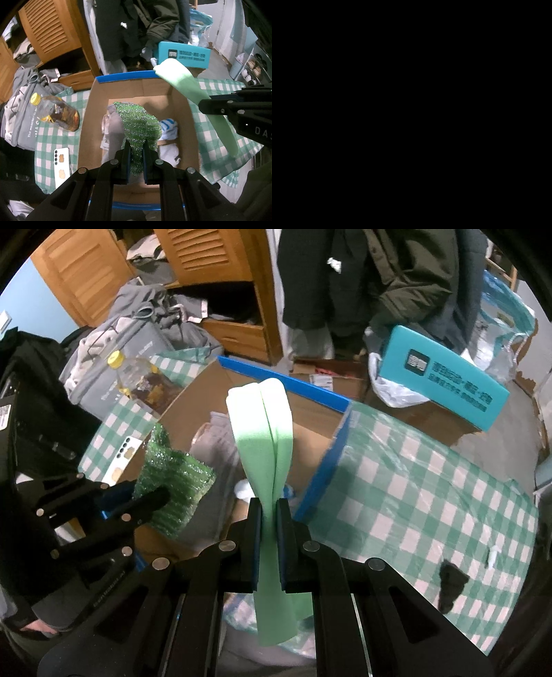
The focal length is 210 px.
[request] How much distance lies between the pale green folded foam strip at pixel 263,436 and the green-and-white checked tablecloth at pixel 414,477, point to point? [mm] Format: JSON
[reply] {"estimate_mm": 286}
[request] How much distance lies between point 129,474 and point 163,363, point to point? [mm] Format: JSON
[reply] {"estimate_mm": 360}
[request] How much distance lies between point 172,456 and point 294,323, point to point? [mm] Format: JSON
[reply] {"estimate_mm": 477}
[request] How much distance lies between point 423,467 and point 398,556, point to point? [mm] Format: JSON
[reply] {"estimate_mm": 146}
